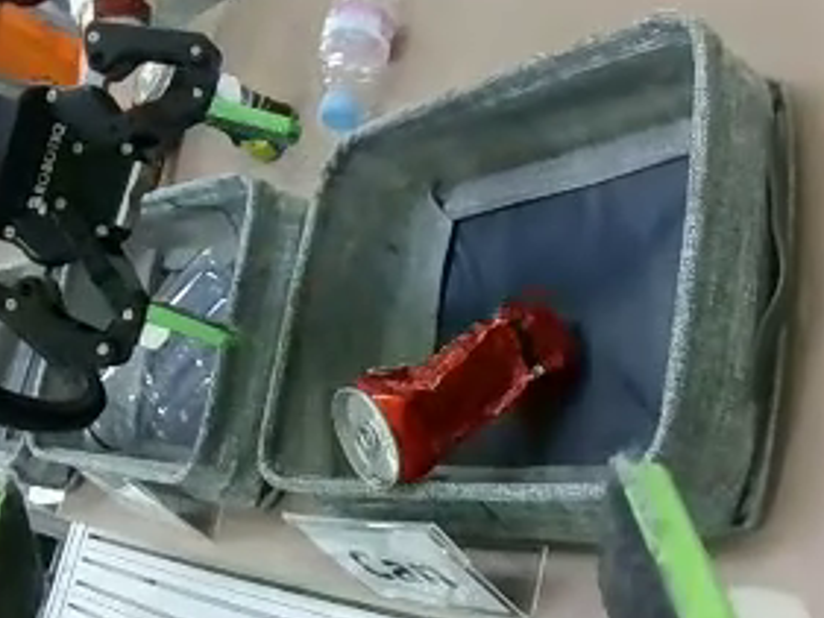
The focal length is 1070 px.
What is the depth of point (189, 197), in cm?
80.4
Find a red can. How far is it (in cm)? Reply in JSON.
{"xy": [447, 388], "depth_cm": 49.4}
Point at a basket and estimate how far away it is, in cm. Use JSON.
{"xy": [731, 203], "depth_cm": 41.8}
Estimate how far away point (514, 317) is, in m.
0.525
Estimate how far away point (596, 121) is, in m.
0.567
